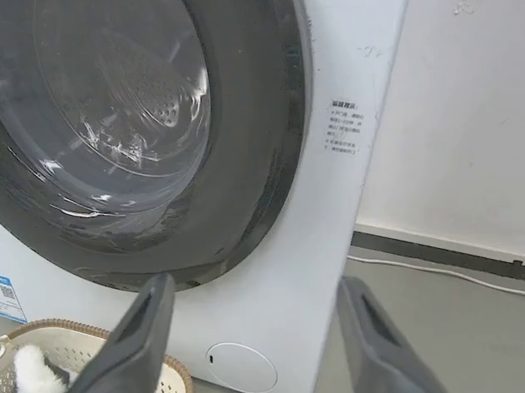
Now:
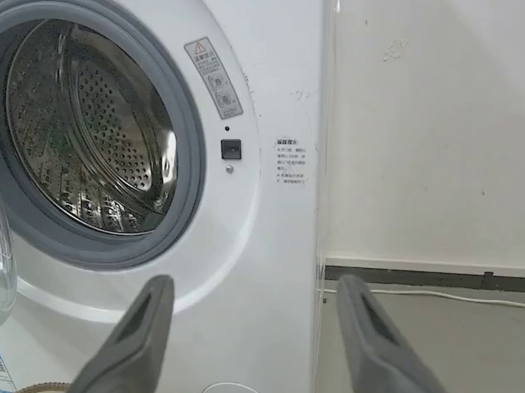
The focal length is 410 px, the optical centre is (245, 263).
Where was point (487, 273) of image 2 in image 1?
[516, 262]
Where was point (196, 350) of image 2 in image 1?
[209, 308]
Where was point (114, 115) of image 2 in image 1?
[146, 40]
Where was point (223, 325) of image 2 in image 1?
[241, 288]
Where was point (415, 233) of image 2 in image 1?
[449, 210]
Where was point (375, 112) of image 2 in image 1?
[433, 72]
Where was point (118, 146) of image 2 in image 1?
[147, 75]
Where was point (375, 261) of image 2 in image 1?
[401, 233]
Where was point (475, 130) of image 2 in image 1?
out of view
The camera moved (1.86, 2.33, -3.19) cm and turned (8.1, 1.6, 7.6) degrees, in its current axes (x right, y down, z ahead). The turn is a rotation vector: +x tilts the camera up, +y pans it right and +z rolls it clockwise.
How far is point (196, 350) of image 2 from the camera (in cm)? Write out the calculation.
In image 1: (209, 308)
Lens distortion: small
With the camera's turn undone = (209, 308) rotated by (-8.1, -1.6, -7.6) degrees = (207, 373)
Parallax in y = 373 − 350 = 23 px
Pixels from centre = 373 − 263 = 110 px
Depth = (focal length × move down − pixels from centre × move ahead) / parallax = (410 × 2.33 − 110 × (-3.19)) / 23 = (955.3 − (-350.9)) / 23 = 1306.2 / 23 = 56.8 cm
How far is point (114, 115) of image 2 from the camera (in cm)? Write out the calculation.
In image 1: (146, 40)
Lens distortion: small
With the camera's turn undone = (146, 40) rotated by (-8.1, -1.6, -7.6) degrees = (117, 123)
Parallax in y = 123 − 115 = 8 px, too small to triangulate
Depth by eye ≈ 81.8 cm
